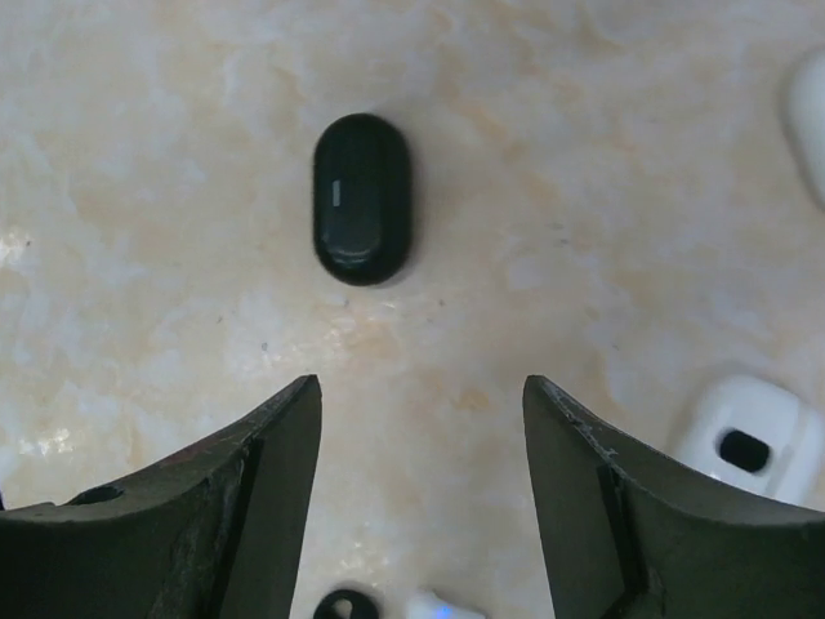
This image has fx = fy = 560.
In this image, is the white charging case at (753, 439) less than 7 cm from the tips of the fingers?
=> Nope.
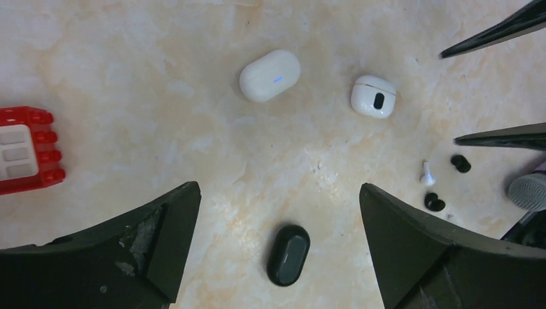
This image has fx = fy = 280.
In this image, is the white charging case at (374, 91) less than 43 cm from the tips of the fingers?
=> Yep.
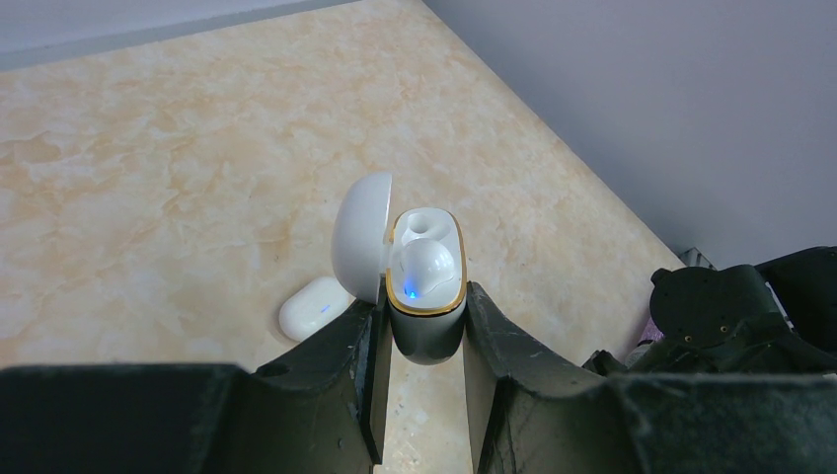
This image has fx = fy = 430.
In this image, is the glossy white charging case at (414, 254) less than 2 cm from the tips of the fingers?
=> Nope.
